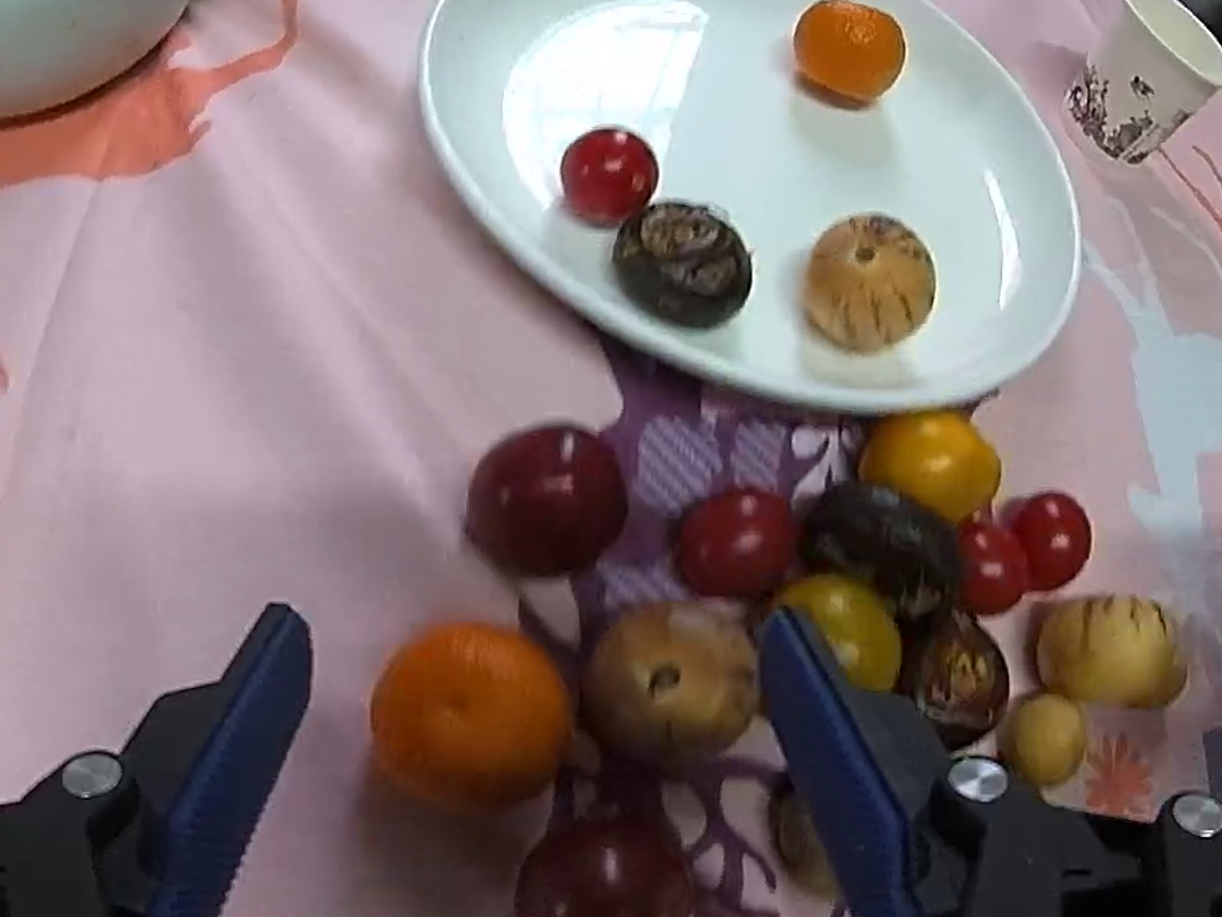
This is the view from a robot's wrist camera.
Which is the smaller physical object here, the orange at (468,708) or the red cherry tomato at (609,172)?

red cherry tomato

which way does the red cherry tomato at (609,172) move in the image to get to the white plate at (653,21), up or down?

up

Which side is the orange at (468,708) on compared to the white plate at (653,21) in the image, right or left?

left

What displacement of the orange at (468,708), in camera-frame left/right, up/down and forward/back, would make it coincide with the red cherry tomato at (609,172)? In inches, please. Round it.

right 1 / up 5 / forward 3

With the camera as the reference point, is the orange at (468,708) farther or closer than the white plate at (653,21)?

closer

